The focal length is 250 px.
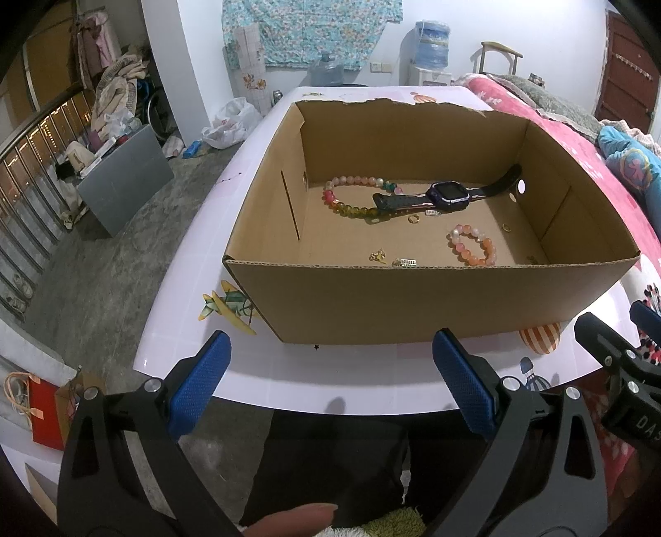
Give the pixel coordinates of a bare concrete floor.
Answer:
[108, 264]

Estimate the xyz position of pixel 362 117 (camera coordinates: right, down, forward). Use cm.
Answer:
(3.3, -15.6, 24.2)

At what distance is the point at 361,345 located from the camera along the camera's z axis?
19.1 cm

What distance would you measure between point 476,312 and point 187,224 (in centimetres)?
115.9

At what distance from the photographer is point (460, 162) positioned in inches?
10.78

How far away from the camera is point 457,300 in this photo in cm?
12.3

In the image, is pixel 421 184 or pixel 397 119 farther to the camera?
pixel 421 184

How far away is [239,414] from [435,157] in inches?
28.02

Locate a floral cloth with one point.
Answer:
[310, 29]

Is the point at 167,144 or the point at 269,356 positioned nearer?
the point at 269,356

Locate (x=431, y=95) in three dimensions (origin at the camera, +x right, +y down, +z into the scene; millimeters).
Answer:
(269, -453, 540)

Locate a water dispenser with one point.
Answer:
[432,45]

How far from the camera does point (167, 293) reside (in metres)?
0.232

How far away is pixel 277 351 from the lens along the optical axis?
7.57 inches

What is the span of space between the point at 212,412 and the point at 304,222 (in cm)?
61.8

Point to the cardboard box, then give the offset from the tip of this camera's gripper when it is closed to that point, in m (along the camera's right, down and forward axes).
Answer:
(413, 301), offset (0.042, -0.015, -0.006)

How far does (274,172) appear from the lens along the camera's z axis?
17.2cm

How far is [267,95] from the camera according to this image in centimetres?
159.1

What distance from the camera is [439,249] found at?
0.237 metres

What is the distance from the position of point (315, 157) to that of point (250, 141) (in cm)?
20.9

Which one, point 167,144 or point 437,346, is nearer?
point 437,346
